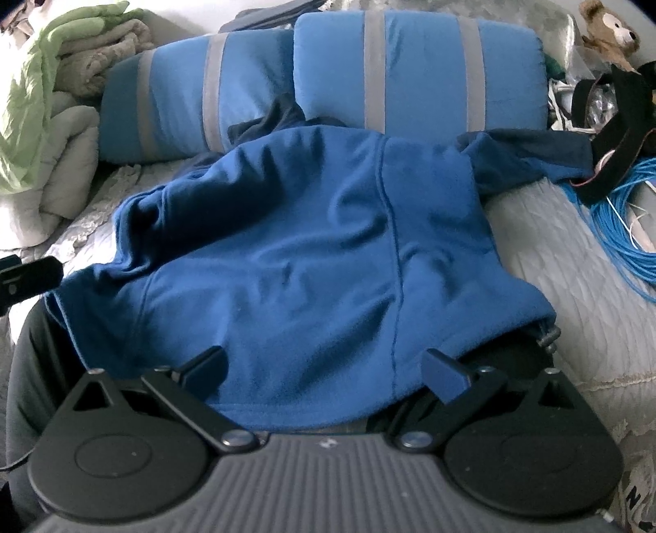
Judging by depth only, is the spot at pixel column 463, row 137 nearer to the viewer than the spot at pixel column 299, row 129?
no

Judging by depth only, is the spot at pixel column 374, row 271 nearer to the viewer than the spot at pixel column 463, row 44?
yes

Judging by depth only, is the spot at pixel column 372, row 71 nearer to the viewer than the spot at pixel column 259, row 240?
no

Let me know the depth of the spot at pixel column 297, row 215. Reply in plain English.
The spot at pixel column 297, row 215 sits about 40 cm away.

